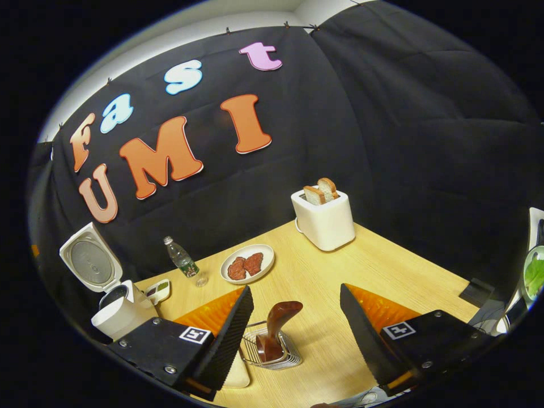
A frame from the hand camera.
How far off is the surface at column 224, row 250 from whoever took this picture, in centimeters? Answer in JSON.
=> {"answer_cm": 76.9}
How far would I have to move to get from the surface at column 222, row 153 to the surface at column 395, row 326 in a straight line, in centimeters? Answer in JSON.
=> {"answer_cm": 73.3}
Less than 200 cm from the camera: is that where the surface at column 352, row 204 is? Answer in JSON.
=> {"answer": true}
